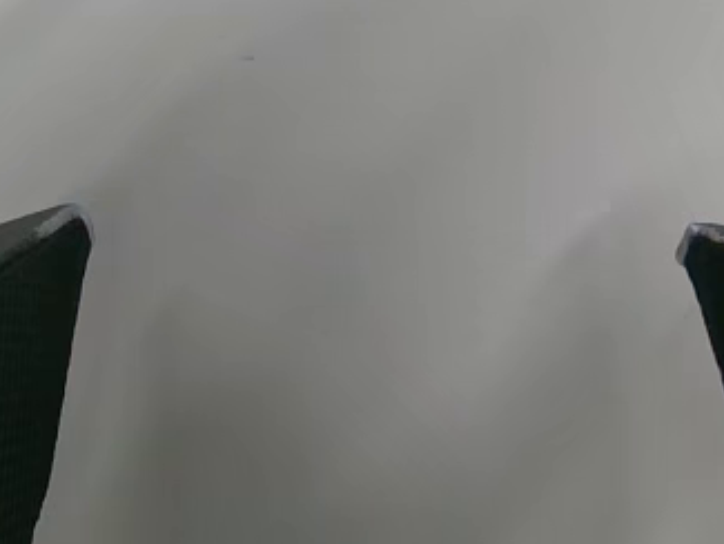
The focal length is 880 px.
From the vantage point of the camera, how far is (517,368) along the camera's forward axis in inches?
4.86

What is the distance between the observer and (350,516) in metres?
0.12

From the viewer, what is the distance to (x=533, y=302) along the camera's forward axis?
4.90 inches

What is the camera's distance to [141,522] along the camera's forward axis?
0.376 feet

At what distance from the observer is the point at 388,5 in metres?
0.13

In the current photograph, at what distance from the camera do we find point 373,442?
122mm

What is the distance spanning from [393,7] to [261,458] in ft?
0.22

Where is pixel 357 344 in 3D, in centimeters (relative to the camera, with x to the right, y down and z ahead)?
(-0.1, 1.0, 12.3)

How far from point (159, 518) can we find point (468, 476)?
42 mm

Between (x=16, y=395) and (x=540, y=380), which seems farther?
(x=540, y=380)

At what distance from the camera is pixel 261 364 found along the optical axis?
12.1 centimetres

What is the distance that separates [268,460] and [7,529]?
0.05 m

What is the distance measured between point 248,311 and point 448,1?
5.4 centimetres

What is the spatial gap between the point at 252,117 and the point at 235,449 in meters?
0.05

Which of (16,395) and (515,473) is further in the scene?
(515,473)

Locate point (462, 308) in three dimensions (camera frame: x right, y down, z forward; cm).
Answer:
(1.4, 0.5, 12.4)

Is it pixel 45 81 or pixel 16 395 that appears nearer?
pixel 16 395

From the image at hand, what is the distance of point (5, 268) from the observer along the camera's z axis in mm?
76

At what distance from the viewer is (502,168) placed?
126 millimetres

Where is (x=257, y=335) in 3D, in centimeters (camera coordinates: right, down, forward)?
(-1.5, 0.9, 12.1)

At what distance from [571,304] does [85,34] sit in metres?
0.08
